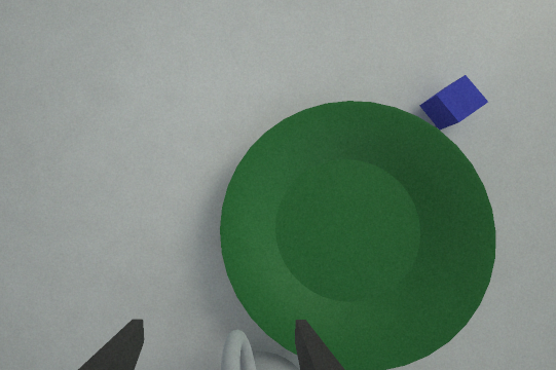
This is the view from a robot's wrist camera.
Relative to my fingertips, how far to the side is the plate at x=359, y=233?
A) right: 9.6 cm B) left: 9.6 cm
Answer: A
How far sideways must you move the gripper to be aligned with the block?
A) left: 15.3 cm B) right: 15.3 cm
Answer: B
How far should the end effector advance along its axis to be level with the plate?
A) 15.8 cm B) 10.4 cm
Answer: B
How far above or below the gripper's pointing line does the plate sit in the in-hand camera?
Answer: Up: 0.2 cm.
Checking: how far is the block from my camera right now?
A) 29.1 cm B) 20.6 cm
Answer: B
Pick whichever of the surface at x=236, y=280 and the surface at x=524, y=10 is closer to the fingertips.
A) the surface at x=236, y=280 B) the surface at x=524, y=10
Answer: A
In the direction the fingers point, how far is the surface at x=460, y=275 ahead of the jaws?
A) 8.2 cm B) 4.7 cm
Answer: A
